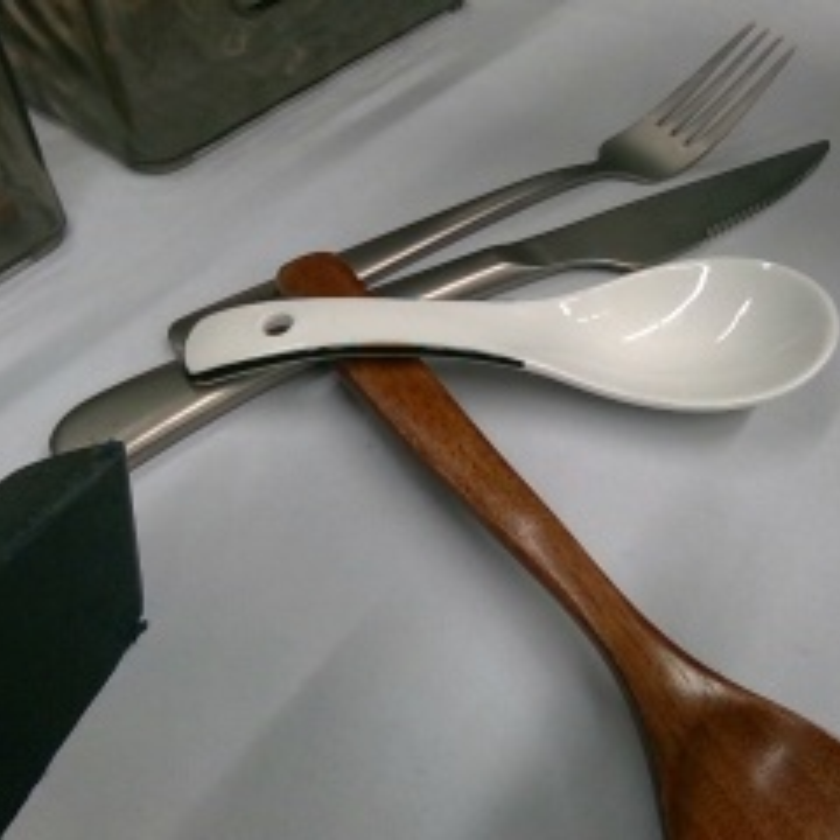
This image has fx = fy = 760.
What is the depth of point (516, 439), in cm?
15.9
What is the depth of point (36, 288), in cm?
17.6
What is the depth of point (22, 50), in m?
0.200
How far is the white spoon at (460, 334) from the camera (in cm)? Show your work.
Real size ≈ 13.3 cm
Endpoints: (190, 334), (838, 334)
Apparent size = 838 − 190 = 648 px
Depth = focal length × real size ÷ apparent size = 760 × 13.3 ÷ 648 = 15.6 cm
